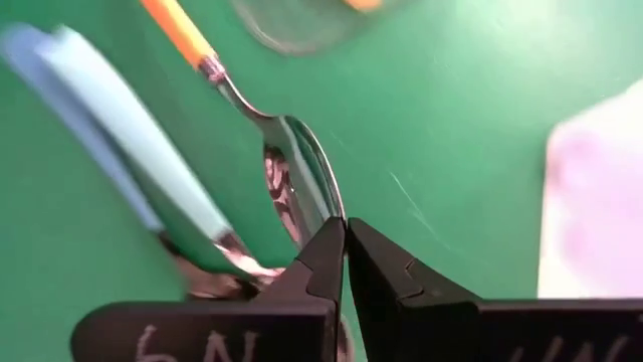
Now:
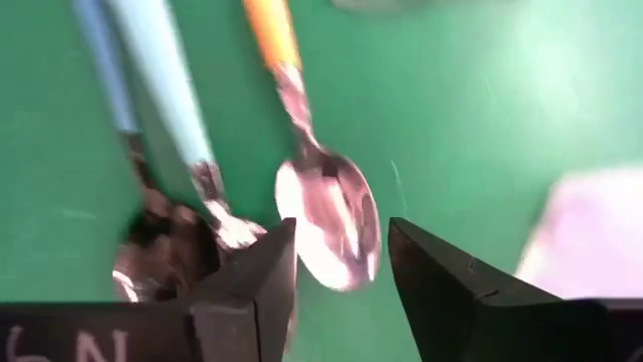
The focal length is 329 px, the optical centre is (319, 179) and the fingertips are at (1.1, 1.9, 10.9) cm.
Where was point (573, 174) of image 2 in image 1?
[566, 118]
